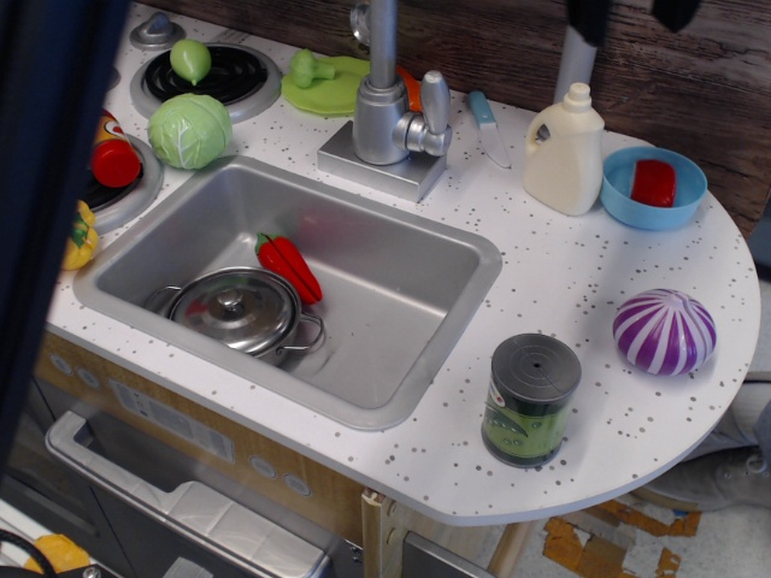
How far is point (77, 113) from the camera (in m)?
0.160
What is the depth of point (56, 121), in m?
0.157
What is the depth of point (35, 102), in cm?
15.1
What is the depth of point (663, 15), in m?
0.437
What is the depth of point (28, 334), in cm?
17.8
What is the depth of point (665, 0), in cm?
43.1
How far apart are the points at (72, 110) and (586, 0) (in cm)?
31.6
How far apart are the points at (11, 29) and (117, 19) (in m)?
0.021
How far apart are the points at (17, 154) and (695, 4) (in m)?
0.389
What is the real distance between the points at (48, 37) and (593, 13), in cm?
32.7
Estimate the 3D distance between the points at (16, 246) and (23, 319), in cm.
2.1
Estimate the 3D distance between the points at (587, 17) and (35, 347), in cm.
33.9
